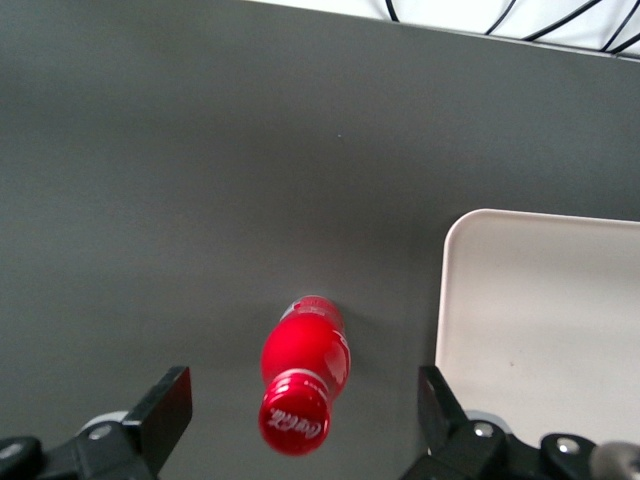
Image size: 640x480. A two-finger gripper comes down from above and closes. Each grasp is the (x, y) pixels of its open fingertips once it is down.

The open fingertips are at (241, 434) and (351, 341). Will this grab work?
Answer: Yes

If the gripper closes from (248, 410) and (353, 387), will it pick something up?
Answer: Yes

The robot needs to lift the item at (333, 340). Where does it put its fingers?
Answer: [[246, 366], [359, 382]]

